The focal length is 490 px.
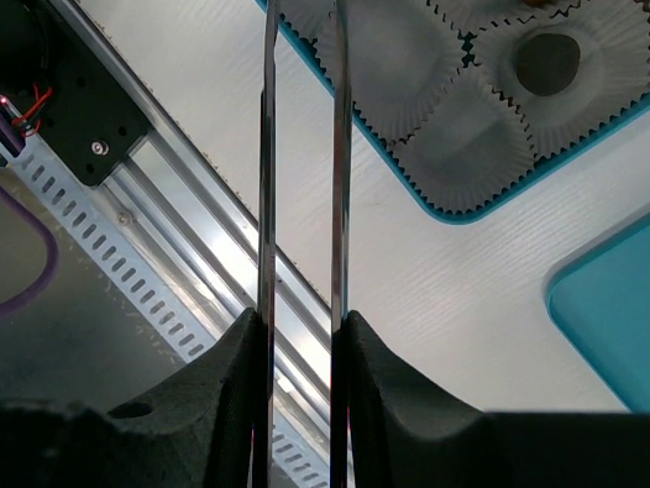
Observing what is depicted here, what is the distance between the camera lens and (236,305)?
35.3cm

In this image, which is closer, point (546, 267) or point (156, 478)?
point (156, 478)

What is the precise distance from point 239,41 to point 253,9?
0.064ft

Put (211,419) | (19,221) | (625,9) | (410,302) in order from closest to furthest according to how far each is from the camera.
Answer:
(211,419)
(625,9)
(410,302)
(19,221)

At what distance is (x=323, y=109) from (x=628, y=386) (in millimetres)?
254

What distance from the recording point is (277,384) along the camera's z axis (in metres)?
0.37

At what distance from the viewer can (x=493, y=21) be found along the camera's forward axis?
227 mm

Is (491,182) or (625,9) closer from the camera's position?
(625,9)

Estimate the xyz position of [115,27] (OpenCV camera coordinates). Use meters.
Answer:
(-0.131, -0.135, 0.300)

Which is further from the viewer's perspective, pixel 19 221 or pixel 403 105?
pixel 19 221

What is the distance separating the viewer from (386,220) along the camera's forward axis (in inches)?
11.94

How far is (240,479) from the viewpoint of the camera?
8.9 centimetres

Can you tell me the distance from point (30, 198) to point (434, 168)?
0.30m

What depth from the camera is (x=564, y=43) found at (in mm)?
233

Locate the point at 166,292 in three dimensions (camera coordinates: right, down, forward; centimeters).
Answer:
(-12.1, 3.7, 36.4)

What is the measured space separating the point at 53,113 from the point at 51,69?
0.03 meters

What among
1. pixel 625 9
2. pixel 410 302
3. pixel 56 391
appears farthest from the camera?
pixel 56 391

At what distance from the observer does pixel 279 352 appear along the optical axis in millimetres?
360

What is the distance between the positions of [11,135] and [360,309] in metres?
0.28

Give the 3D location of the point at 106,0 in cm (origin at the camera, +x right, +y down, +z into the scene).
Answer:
(-13.4, -14.9, 29.4)

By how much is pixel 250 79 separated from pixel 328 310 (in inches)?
6.26

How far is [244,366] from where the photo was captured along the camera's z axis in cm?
10.0

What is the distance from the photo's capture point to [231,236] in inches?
13.14
